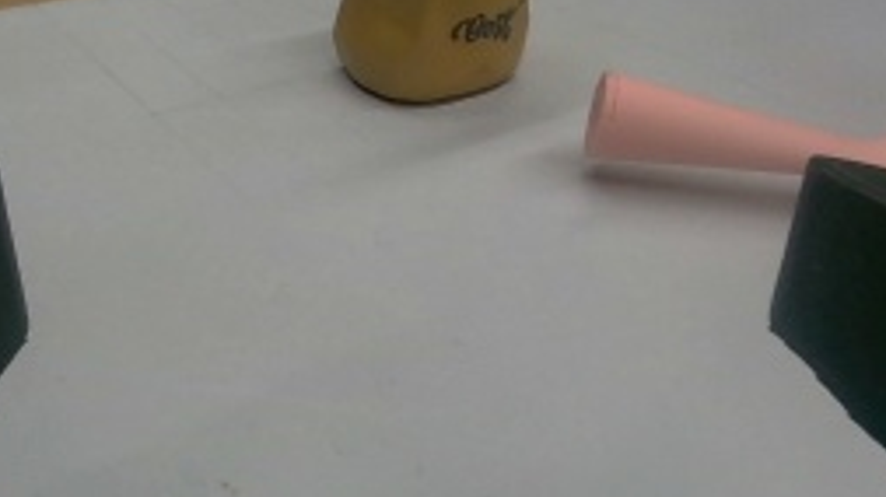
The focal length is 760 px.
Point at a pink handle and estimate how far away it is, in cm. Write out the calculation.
Location: (653, 124)
Opposite edges: (591, 116), (821, 131)
Apparent size = sqrt((821 - 591)^2 + (131 - 116)^2) = 230 px
True size: about 7.9 cm
Distance = focal length * true size / apparent size = 760 * 7.9 / 230 = 26.1 cm
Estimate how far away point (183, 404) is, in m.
0.184
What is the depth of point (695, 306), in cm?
22.4
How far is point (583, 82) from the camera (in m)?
0.349
